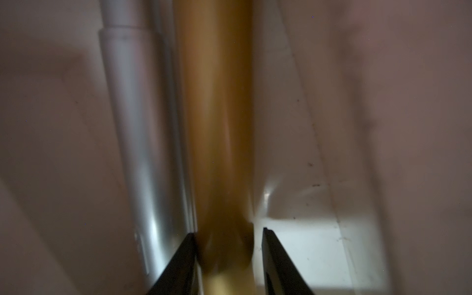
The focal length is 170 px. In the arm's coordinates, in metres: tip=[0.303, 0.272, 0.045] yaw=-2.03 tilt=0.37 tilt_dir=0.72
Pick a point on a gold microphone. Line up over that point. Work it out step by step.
Gold microphone: pixel (217, 128)
Where the gripper would land: (229, 241)
Error right in the picture ~ -0.005 m
Error up in the picture ~ 0.062 m
Picture right, in the arm's axes = (cos(yaw), sin(yaw)) = (cos(-2.03), sin(-2.03)) = (-0.443, -0.896)
Picture up, in the arm's axes = (-sin(yaw), cos(yaw)) = (0.896, -0.443)
Move = error right * picture right + error up * picture up = -0.005 * (-0.443, -0.896) + 0.062 * (0.896, -0.443) = (0.058, -0.023) m
New position = tip + move = (0.303, 0.272) + (0.058, -0.023) = (0.361, 0.249) m
Distance to move = sqrt(0.058**2 + (-0.023)**2) = 0.062 m
Lined up before moving (within 0.02 m)? 0.062 >= 0.02, so no
